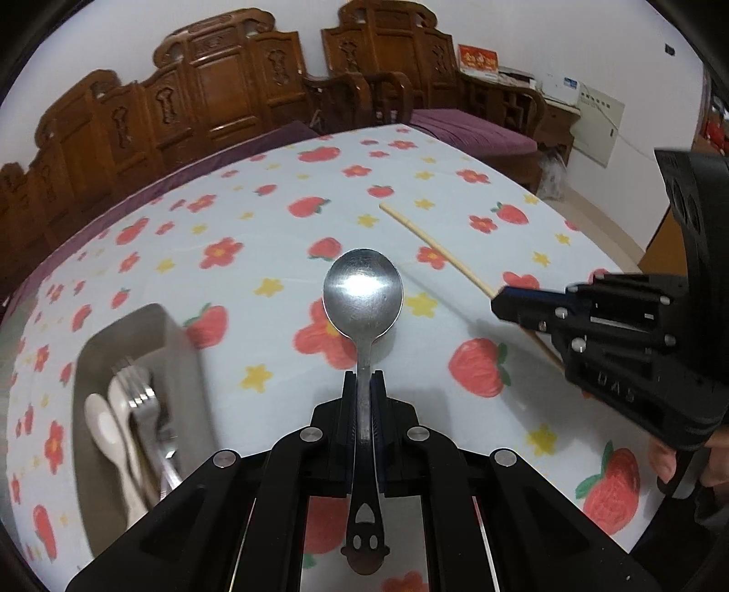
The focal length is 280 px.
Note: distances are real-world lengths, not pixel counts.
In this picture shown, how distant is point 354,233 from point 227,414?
0.22 meters

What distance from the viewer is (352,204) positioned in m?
0.34

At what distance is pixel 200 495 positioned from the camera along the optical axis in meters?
0.05

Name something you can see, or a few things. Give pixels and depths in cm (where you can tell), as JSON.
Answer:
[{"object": "grey metal tray", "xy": [180, 346], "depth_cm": 17.9}, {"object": "chopstick", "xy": [438, 248]}, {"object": "steel spoon", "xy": [363, 296], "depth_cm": 14.1}]

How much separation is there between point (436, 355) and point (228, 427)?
166mm

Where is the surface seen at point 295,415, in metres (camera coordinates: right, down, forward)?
(-0.048, 0.074, 0.183)

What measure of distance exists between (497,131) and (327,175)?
86.7cm

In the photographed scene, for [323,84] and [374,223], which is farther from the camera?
[323,84]

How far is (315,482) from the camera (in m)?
0.07

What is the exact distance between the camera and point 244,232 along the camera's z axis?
31.6 cm

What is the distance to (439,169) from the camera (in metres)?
0.40

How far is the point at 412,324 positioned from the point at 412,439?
0.15m

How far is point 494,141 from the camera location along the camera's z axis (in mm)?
763

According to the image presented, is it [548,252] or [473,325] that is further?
[548,252]

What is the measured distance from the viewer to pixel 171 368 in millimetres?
150

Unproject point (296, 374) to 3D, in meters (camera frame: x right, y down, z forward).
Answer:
(-0.050, 0.048, 0.202)

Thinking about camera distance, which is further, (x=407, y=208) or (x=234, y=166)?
(x=234, y=166)

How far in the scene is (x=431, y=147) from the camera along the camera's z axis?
1.537 ft
